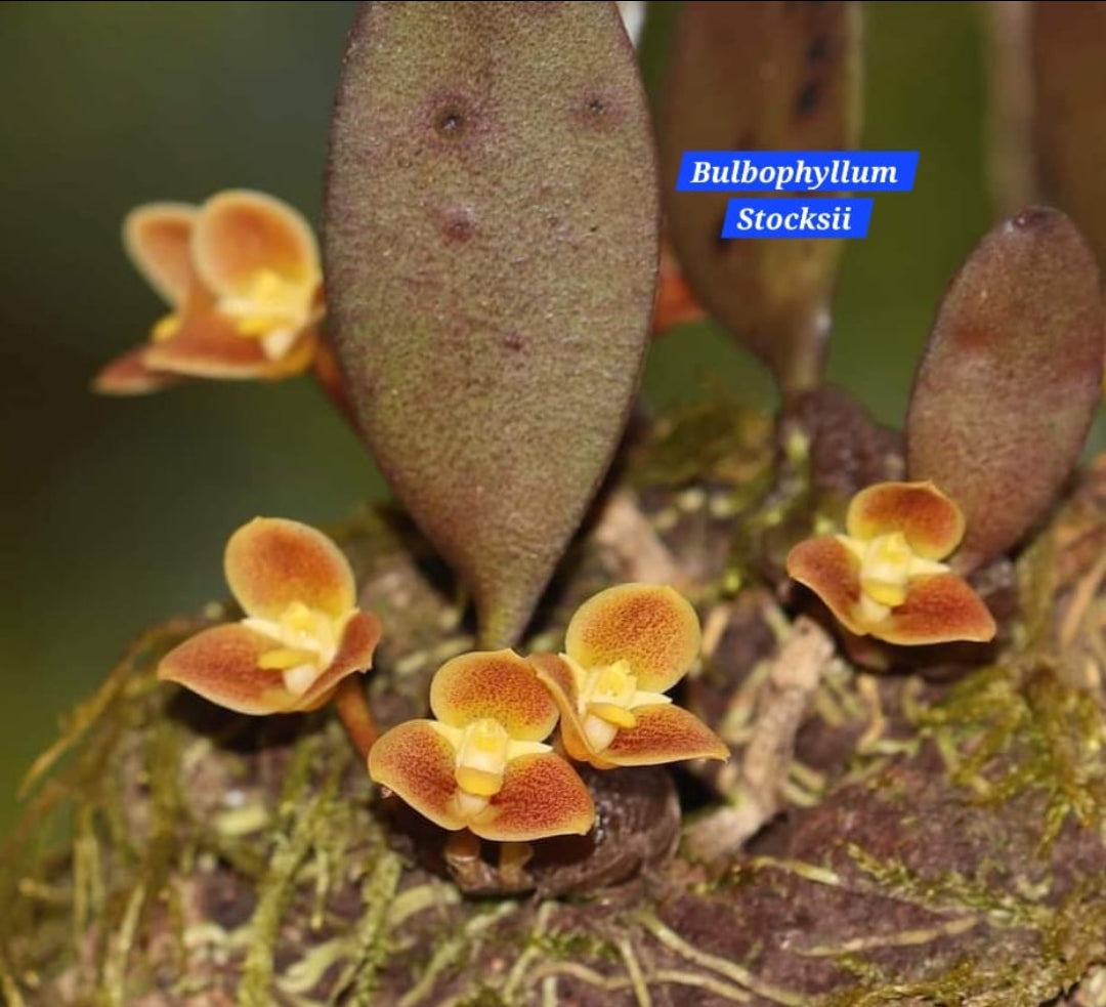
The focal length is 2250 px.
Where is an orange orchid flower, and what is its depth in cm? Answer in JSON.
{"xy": [221, 291], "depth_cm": 17.1}
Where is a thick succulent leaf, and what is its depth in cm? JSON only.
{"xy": [1009, 380], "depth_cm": 14.3}
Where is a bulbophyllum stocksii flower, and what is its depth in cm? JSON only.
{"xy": [285, 631], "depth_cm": 14.5}
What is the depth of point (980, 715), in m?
0.151
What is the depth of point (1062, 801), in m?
0.145
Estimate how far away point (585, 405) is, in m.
0.140
